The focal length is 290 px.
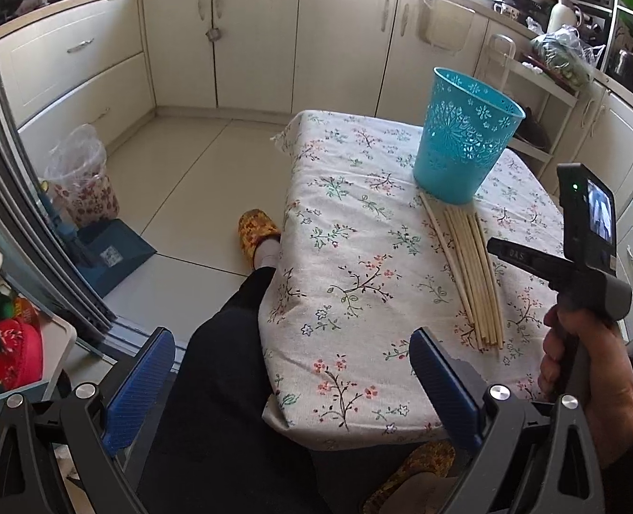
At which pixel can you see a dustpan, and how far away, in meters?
(112, 252), 0.723 meters

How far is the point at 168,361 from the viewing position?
0.322ft

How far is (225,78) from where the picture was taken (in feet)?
3.531

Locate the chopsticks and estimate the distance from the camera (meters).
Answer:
(467, 266), 0.299 meters

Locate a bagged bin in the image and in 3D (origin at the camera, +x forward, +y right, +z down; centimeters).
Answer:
(81, 177), at (60.8, -66.5, -22.5)

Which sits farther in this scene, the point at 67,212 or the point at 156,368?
the point at 67,212

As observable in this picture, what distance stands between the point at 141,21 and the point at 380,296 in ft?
4.872

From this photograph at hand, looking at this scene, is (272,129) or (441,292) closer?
(441,292)

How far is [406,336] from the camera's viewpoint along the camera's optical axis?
9.45 inches

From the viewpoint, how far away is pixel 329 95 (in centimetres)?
110.4

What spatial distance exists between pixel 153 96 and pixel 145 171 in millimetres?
532

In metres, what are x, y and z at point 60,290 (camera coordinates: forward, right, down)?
(0.411, -0.504, 0.073)

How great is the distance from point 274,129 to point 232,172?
37.1 cm

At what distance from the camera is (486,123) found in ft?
0.865

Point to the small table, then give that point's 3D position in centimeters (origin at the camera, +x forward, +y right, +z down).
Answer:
[339,272], at (27.3, 2.2, 1.4)

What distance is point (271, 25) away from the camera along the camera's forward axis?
0.871 m

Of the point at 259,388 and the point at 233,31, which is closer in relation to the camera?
the point at 259,388

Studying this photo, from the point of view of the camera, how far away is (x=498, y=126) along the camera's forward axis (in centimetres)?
26.2

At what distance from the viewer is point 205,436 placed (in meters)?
0.188

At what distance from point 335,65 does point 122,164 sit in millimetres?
988

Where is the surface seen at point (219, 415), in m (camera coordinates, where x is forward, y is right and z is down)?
(0.201, -0.075, 0.129)
